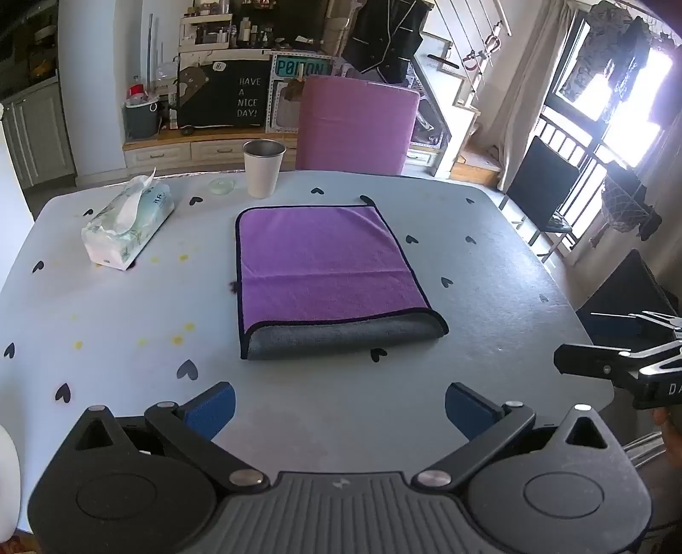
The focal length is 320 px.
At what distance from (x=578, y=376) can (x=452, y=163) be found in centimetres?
244.9

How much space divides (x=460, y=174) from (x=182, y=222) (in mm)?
2655

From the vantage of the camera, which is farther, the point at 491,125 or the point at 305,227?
the point at 491,125

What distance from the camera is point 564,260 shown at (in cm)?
220.4

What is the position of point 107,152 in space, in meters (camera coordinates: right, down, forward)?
(-1.609, -1.095, 1.557)

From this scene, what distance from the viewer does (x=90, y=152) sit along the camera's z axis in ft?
4.907

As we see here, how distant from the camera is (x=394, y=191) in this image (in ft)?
2.359

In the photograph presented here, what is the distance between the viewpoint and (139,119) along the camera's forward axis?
1.529 m

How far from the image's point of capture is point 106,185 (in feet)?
5.501

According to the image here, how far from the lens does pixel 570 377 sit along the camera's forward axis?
0.480 meters

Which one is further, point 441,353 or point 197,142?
point 197,142

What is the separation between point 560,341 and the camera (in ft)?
1.745

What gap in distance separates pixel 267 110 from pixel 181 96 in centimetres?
60.9

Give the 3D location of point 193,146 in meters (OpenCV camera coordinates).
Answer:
(-0.986, -1.106, 1.774)

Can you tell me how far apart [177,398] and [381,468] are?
25.9 cm

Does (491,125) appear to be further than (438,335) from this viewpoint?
Yes

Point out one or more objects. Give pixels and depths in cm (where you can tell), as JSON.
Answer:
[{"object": "metal-rimmed cup", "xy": [262, 168], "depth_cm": 54.2}, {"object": "pink chair", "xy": [356, 124], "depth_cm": 173.5}, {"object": "small glass coaster", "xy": [222, 186]}, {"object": "purple towel", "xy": [324, 264], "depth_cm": 51.8}, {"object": "light blue table", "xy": [490, 298], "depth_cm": 55.9}, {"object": "tissue pack", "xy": [128, 226], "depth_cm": 41.3}]

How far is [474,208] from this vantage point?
2.503 feet
